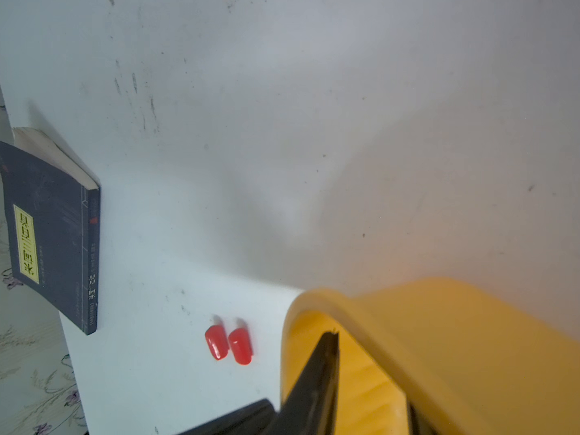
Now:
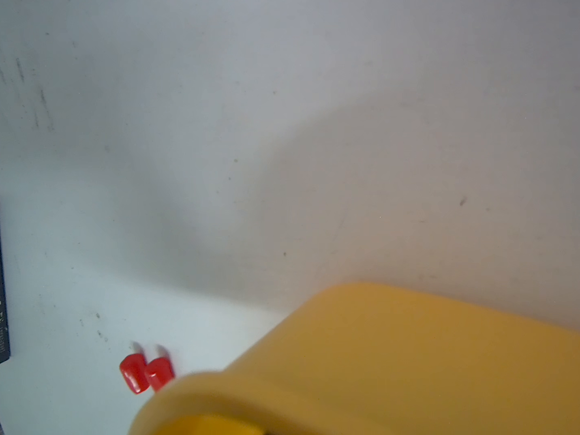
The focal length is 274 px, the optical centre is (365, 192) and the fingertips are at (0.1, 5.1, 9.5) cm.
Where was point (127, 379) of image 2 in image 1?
[210, 345]
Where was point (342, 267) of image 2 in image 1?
[416, 247]
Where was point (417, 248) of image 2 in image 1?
[487, 229]
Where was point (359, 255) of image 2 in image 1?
[432, 236]
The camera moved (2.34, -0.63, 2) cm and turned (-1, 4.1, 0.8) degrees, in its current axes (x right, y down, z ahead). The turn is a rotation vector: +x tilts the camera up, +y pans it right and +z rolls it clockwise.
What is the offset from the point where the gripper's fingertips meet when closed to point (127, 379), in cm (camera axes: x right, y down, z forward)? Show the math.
Same point in image 1: (210, 345)
Lens distortion: small
With the camera's turn undone = (210, 345) rotated by (1, -4.1, -0.8) degrees = (187, 348)
Disparity in x = 187 - 127 = 60 px
Pixels from centre = 187 - 365 = -178 px
Depth = (focal length * move right - pixels from centre * move ahead) / disparity = (274 * 2.34 - (-178) * 2) / 60 = (641.16 - (-356)) / 60 = 997.16 / 60 = 16.6 cm
Right of the camera ~ -14.5 cm
Down from the camera ~ 10.6 cm
From the fingertips = (right, down, depth) - fingertips = (-14.5, 10.6, 16.6) - (0.1, 5.1, 9.5) = (-14.6, 5.5, 7.1) cm
Between the fingers? no
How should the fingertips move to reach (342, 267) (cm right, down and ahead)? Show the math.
Same point in image 1: (416, 247)
Lens distortion: small
With the camera's turn undone = (416, 247) rotated by (1, -4.1, -0.8) degrees = (397, 241)
Disparity in x = 397 - 342 = 55 px
Pixels from centre = 397 - 365 = 32 px
Depth = (focal length * move right - pixels from centre * move ahead) / disparity = (274 * 2.34 - 32 * 2) / 55 = (641.16 - 64) / 55 = 577.16 / 55 = 10.5 cm
Right of the camera ~ -0.9 cm
Down from the camera ~ 2.7 cm
From the fingertips = (right, down, depth) - fingertips = (-0.9, 2.7, 10.5) - (0.1, 5.1, 9.5) = (-1.0, -2.4, 1.0) cm
Between the fingers? no
